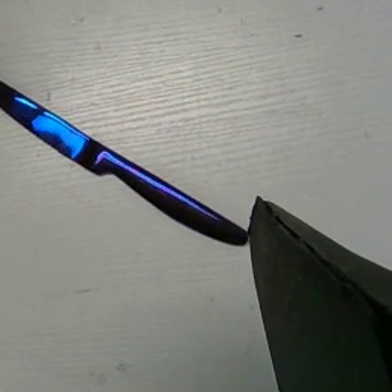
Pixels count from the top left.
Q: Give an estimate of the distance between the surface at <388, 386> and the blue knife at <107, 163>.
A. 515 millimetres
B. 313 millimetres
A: B.
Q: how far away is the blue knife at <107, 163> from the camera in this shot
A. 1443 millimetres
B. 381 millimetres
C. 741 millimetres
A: B.
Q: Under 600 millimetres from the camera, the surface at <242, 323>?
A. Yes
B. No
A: A.
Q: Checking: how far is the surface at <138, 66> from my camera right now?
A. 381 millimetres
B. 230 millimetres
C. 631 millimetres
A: A.
